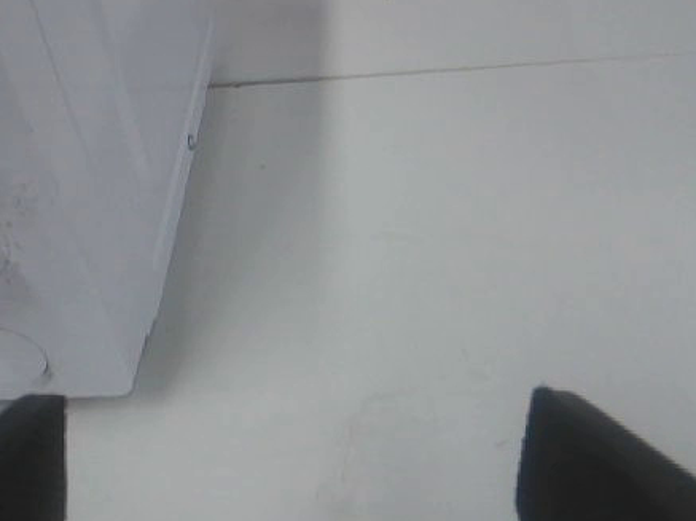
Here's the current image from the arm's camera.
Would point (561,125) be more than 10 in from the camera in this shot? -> yes
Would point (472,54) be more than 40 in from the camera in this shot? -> no
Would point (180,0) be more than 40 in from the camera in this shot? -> no
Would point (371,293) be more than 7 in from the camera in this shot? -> yes
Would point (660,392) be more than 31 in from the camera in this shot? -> no
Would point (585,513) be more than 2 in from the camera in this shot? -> yes
